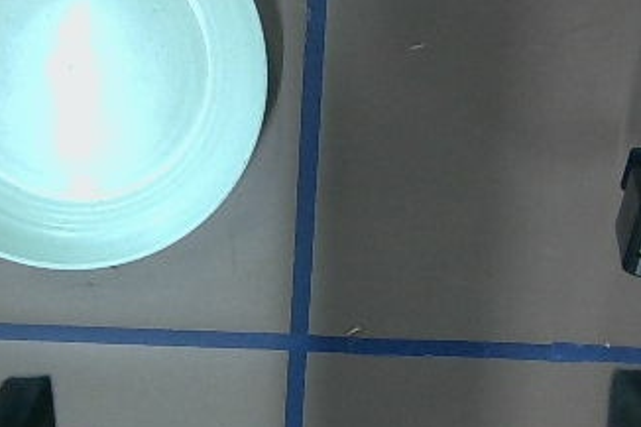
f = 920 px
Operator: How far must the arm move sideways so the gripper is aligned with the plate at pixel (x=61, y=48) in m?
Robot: Left by 0.117 m.
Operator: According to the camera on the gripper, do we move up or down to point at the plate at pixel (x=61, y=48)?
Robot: Up.
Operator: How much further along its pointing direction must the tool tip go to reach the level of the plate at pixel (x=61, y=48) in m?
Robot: 0.303 m.
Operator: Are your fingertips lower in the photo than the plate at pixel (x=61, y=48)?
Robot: Yes.
